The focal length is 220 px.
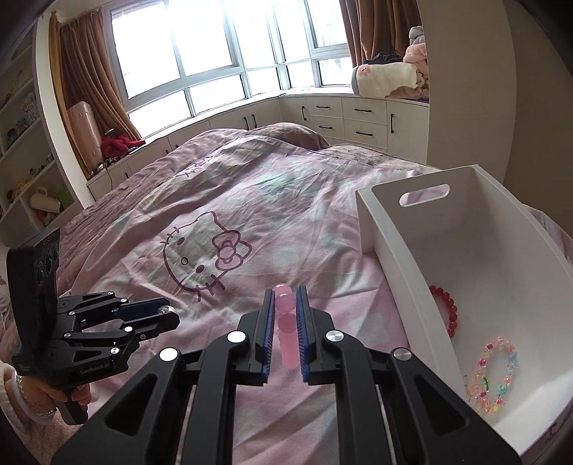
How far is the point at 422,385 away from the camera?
0.049m

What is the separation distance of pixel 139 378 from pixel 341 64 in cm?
242.5

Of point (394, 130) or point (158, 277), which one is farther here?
point (394, 130)

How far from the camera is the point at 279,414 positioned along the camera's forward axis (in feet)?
0.507

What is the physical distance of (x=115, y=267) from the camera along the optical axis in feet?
1.054

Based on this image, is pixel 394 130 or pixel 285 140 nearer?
pixel 285 140

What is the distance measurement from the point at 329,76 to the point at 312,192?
2.190 m

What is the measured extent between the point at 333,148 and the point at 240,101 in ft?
6.479

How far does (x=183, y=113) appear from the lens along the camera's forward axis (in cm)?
180.4

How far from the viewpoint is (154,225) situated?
0.385m

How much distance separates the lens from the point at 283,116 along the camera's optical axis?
181.7 cm

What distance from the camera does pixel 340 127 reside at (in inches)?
57.02

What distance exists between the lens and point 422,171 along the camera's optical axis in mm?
385

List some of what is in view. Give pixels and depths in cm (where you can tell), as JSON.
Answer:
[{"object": "pink bead bracelet", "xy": [285, 302]}, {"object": "white box", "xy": [394, 258], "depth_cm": 15.1}, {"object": "red bead bracelet", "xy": [446, 309]}]

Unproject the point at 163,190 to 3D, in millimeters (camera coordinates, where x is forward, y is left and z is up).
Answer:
(446, 285, 111)

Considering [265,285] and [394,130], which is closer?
[265,285]

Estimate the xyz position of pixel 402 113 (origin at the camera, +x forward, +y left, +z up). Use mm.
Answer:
(1002, -678, 730)

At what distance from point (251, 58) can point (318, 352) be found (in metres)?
2.815
